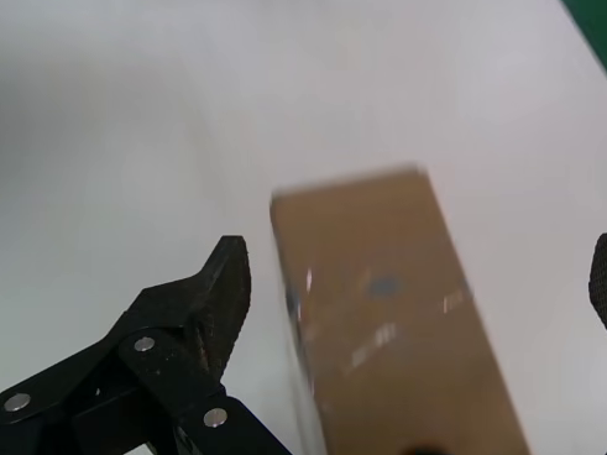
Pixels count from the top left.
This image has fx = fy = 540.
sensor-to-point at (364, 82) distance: 46.9 centimetres
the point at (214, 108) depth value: 46.0 centimetres
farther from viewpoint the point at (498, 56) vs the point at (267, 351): The point at (498, 56)
